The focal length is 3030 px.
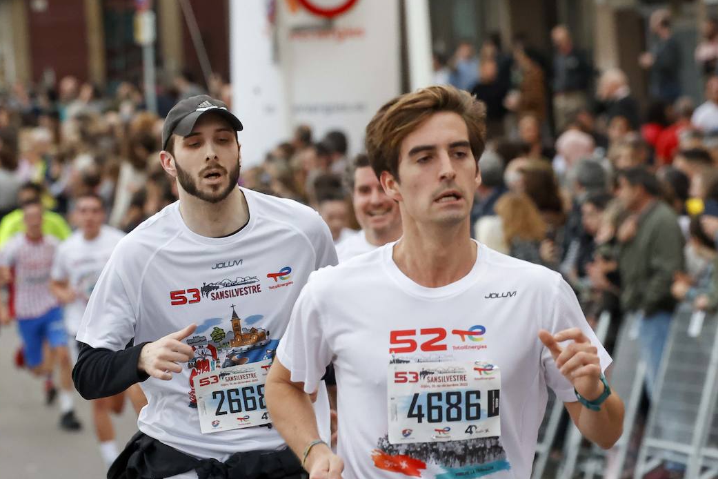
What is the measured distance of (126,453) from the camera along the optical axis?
31.7ft

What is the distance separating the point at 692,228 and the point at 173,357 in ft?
31.6

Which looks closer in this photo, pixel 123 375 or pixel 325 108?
pixel 123 375

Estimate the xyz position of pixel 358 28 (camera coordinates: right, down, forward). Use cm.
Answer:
(-1, -210, 3015)

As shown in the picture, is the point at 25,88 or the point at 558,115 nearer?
the point at 558,115

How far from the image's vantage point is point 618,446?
726 inches

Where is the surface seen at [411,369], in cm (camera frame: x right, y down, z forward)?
(12, 31, 712)

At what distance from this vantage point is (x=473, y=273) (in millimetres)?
7216

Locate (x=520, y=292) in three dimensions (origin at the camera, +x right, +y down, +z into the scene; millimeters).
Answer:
(381, 126, 7143)

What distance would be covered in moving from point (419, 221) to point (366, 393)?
0.43m

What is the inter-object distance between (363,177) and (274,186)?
10.5m

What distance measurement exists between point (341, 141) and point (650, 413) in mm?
9075

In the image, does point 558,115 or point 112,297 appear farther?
point 558,115

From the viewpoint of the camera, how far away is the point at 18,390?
28626 mm

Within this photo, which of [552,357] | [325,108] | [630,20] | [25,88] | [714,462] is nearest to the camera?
[552,357]

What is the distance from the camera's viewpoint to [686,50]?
3981 centimetres

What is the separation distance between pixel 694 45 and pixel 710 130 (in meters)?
13.8

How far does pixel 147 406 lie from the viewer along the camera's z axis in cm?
969

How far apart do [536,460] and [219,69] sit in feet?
172

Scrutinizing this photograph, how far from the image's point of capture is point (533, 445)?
7.31 m

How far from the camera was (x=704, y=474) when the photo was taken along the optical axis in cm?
1717

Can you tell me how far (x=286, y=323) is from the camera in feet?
30.8

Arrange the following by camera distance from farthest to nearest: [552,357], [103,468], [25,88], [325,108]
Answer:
1. [25,88]
2. [325,108]
3. [103,468]
4. [552,357]
